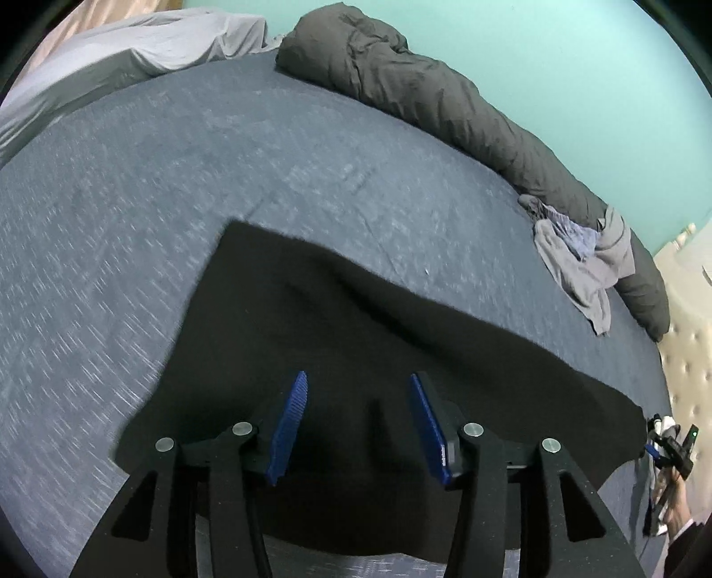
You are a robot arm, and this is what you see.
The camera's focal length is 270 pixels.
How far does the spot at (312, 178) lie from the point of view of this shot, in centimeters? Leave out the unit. 29.4
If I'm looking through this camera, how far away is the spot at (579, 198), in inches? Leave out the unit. 22.6
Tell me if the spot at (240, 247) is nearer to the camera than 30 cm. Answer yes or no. Yes
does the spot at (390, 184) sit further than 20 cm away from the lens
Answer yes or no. Yes
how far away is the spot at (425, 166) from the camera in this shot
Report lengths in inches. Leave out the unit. 17.1
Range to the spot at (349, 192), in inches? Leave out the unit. 12.0
